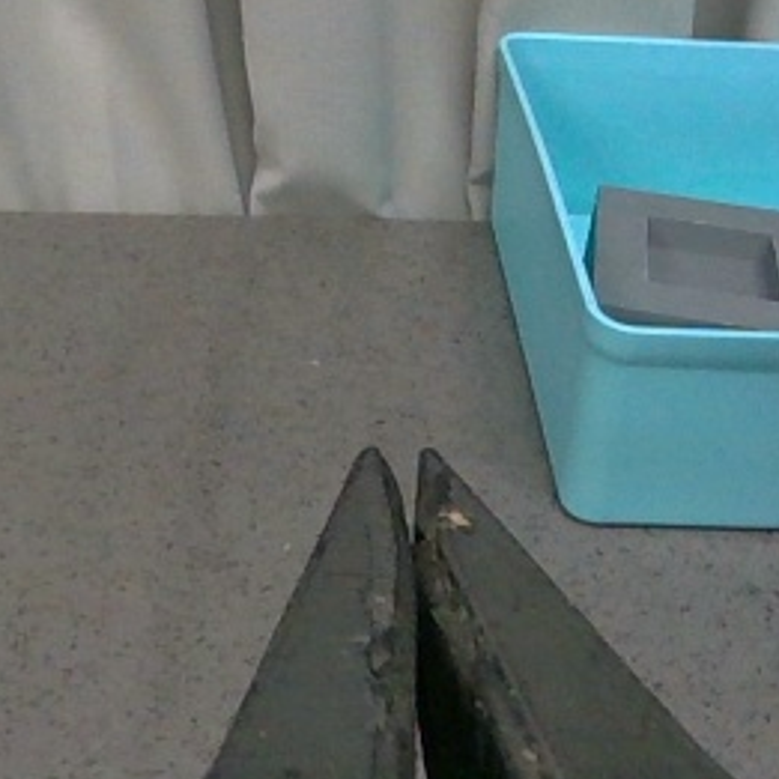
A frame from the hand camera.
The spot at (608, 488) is 2.4 centimeters above the table.
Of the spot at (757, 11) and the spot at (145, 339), the spot at (145, 339) is lower.
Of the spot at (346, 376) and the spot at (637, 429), the spot at (346, 376) is lower.
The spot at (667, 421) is 6.2 centimeters above the table.
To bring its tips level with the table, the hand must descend 26.6 centimeters.
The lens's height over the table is 33.8 centimeters.
